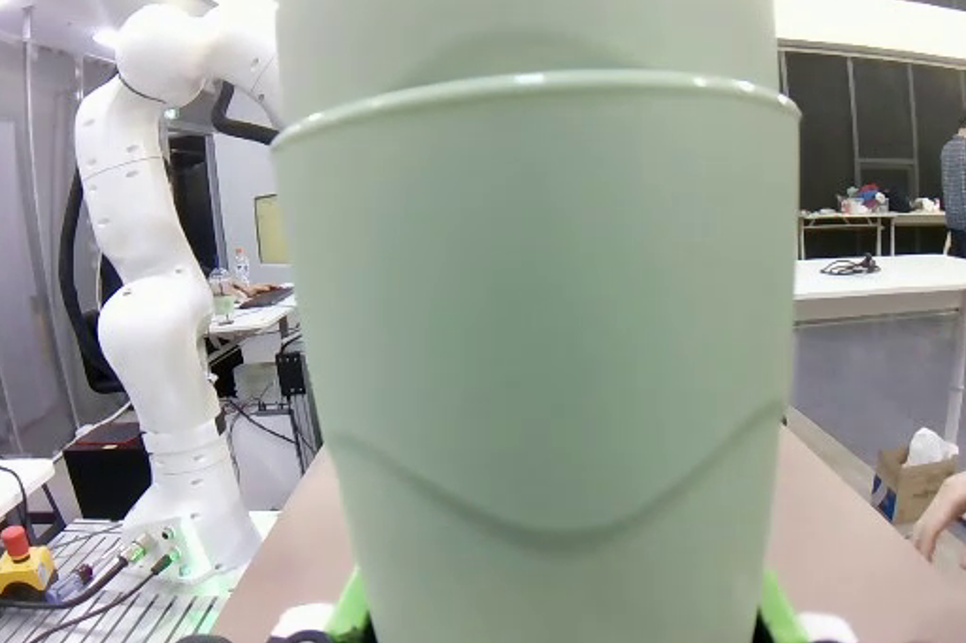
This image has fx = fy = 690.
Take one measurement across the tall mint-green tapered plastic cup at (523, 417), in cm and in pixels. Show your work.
Physical size ≈ 5.7 cm
Opposite edges: (321, 417), (778, 417)
Apparent size = 778 − 321 = 457 px
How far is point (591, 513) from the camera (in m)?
0.073
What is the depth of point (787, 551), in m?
0.492
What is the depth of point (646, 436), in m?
0.071
